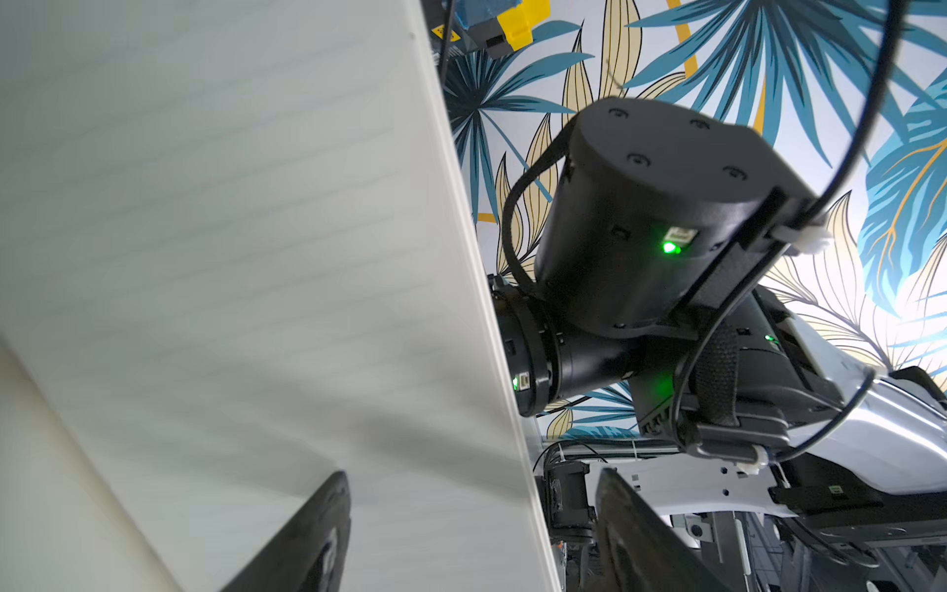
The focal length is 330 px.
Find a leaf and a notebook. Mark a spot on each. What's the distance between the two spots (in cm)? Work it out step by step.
Leaf: pixel (619, 38), depth ≈ 49.2 cm
Notebook: pixel (248, 325), depth ≈ 7.6 cm
Gap in the image plane ≈ 45.4 cm
Depth gap = 49.2 - 7.6 = 41.6 cm
Total distance = √(gap in the image plane² + depth gap²) = √(45.4² + 41.6²) = 61.6 cm
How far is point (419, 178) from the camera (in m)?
0.064
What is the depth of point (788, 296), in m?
0.585
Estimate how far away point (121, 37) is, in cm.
5.3
